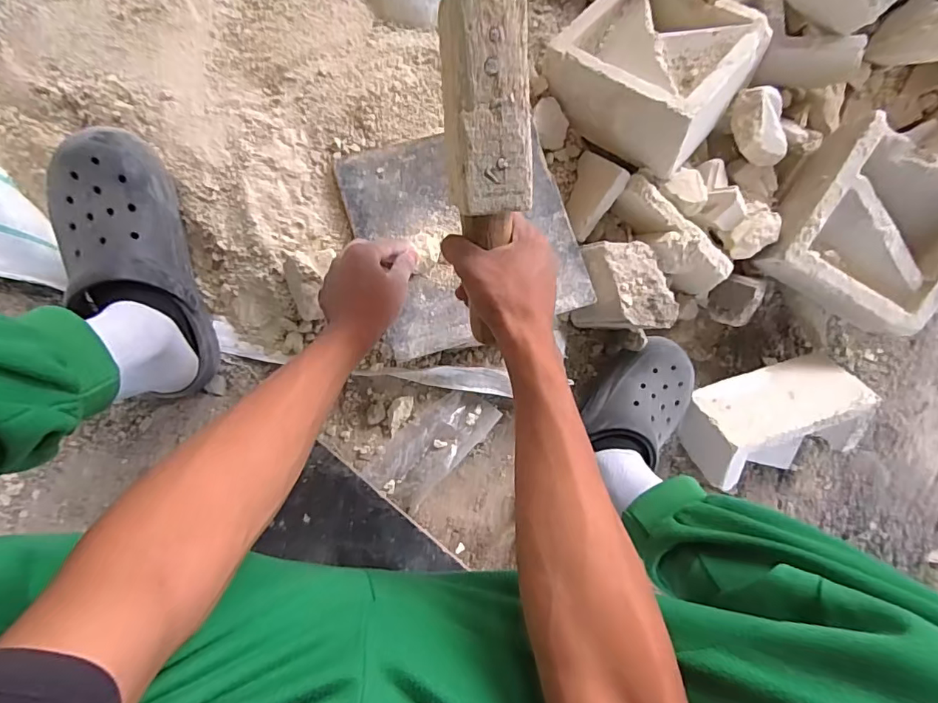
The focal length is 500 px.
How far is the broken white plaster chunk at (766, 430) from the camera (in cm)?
67.7
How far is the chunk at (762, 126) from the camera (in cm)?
63.4
